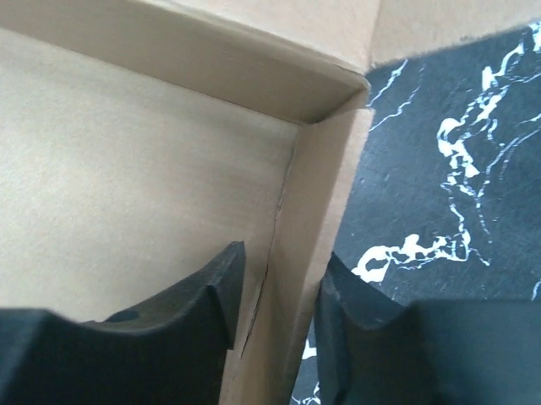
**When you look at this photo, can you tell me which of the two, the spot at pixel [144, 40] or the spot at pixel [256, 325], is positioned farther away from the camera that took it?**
the spot at pixel [256, 325]

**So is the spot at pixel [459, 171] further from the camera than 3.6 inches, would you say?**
yes

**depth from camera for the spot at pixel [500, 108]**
6.5 inches

